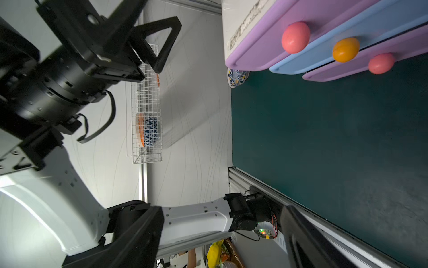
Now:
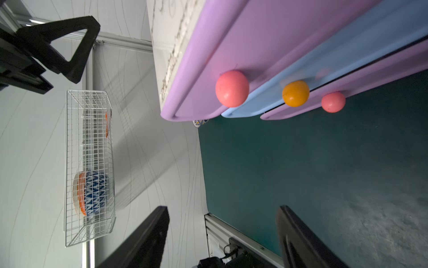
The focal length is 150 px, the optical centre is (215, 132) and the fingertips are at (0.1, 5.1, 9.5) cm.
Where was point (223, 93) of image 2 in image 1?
[289, 40]
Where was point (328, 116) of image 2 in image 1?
[371, 79]
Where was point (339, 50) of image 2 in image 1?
[394, 8]
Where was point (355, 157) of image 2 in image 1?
[389, 120]
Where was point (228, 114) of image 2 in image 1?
[275, 69]
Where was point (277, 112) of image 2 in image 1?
[320, 72]
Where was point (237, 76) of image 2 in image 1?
[302, 27]
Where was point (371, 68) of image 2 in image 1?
[426, 28]
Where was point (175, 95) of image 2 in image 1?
[246, 43]
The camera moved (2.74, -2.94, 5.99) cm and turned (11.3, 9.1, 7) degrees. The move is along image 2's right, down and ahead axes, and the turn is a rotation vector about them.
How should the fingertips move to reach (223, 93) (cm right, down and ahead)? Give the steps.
In image 1: (289, 40)
Lens distortion: small
Corrected for the turn = (289, 40) rotated by (-11.3, -9.1, -7) degrees = (248, 75)
Parallax in x = 248 - 223 = 25 px
Pixels from centre = 248 - 215 = 33 px
Depth = (focal length * move right - pixels from centre * move ahead) / parallax = (150 * 2.74 - 33 * 5.99) / 25 = (411 - 197.67) / 25 = 213.33 / 25 = 8.5 cm
Right of the camera = (x - centre x) * depth / focal length = (223 - 215) * 8.5 / 150 = 0.5 cm
Down from the camera = (y - centre y) * depth / focal length = (93 - 132) * 8.5 / 150 = -2.2 cm
From the fingertips = (right, down, depth) - fingertips = (0.5, -2.2, 8.5) - (0.1, 5.1, 9.5) = (0.4, -7.3, -1.0) cm
Between the fingers? no
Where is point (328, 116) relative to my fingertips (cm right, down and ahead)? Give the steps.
In image 1: (371, 79)
Lens distortion: small, but non-square pixels can throw off triangulation
Depth by eye: about 22.3 cm
Right of the camera = (x - centre x) * depth / focal length = (328 - 215) * 22.3 / 150 = 16.8 cm
Down from the camera = (y - centre y) * depth / focal length = (116 - 132) * 22.3 / 150 = -2.4 cm
From the fingertips = (right, down, depth) - fingertips = (16.8, -2.4, 22.3) - (0.1, 5.1, 9.5) = (16.7, -7.5, 12.8) cm
Between the fingers? no
